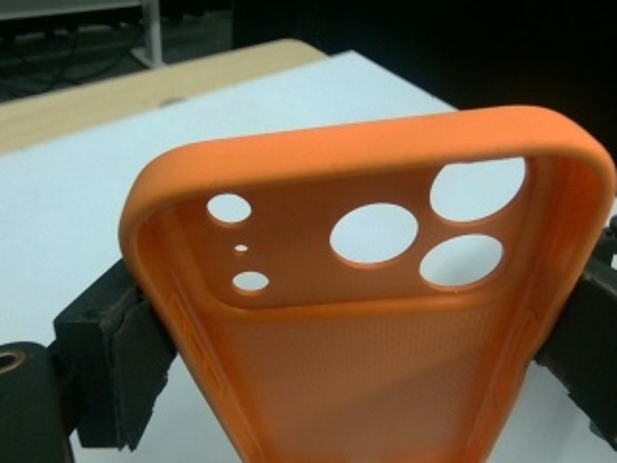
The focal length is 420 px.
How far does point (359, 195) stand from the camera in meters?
0.07

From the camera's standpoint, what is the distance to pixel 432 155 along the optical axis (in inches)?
2.30

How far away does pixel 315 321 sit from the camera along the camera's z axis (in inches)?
3.44

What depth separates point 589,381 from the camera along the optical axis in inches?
2.97

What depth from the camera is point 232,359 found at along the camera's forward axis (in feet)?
0.31

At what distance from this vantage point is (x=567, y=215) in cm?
6.9

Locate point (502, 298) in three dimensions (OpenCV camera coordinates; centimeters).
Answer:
(3.9, 1.3, 8.4)

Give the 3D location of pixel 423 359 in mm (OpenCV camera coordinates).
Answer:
(26, 29, 94)

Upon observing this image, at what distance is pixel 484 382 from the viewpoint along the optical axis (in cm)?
10.0

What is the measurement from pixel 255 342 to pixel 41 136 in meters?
0.34

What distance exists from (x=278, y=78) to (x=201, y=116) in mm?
118

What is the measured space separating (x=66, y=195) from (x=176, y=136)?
101 millimetres

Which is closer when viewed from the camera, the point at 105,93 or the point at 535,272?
the point at 535,272

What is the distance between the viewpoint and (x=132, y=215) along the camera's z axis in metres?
0.06

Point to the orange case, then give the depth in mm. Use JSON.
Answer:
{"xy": [371, 290], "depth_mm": 83}

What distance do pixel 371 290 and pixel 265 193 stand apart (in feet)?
0.10

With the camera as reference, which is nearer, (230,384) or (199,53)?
(230,384)

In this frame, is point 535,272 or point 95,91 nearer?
point 535,272
